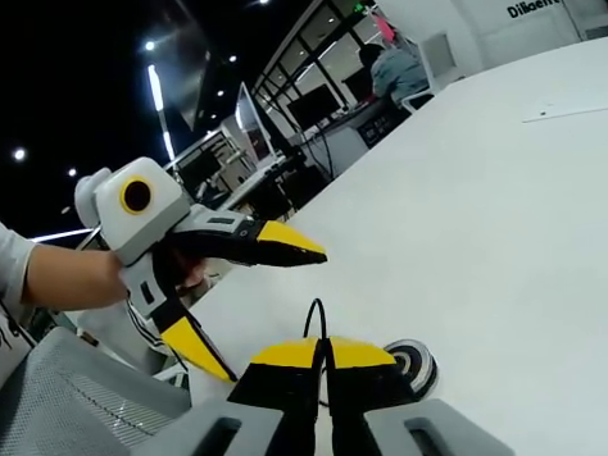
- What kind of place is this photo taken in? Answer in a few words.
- An indoor office or lab
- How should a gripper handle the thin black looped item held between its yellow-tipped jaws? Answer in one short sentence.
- Hold it gently but firmly so that it doesn't slip or bend.
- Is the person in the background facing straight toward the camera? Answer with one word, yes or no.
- No
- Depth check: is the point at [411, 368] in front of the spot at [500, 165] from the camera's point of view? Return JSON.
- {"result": true}
